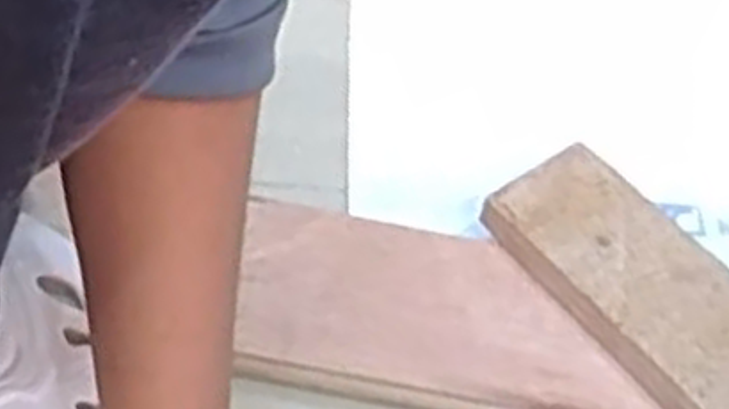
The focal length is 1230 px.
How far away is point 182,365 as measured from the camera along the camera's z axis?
359mm

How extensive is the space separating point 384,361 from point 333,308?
0.032 meters

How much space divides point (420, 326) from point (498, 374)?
38 millimetres

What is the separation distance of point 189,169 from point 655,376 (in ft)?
0.836

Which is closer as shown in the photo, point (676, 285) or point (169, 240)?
point (169, 240)

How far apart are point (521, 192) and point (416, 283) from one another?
0.213ft

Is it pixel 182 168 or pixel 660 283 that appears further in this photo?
pixel 660 283

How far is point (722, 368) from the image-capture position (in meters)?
0.524

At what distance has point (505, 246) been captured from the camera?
567 millimetres

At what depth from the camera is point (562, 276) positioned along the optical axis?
1.794 feet

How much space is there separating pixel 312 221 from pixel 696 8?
0.300 m

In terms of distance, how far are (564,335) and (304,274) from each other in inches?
4.53

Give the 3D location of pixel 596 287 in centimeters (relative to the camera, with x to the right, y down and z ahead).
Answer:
(9.9, 3.5, 54.2)

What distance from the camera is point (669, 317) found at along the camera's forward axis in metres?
0.538

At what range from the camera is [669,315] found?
53.8 cm

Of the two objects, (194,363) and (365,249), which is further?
(365,249)

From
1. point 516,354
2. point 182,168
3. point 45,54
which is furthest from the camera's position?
point 516,354

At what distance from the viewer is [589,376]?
0.535m

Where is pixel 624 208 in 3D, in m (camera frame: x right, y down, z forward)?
(0.117, 0.002, 0.572)

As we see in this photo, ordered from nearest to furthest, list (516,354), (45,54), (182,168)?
(45,54) < (182,168) < (516,354)

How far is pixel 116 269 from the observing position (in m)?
0.362

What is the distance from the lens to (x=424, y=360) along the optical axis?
0.528 metres

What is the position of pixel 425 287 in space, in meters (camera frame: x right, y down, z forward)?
(0.027, 0.036, 0.550)
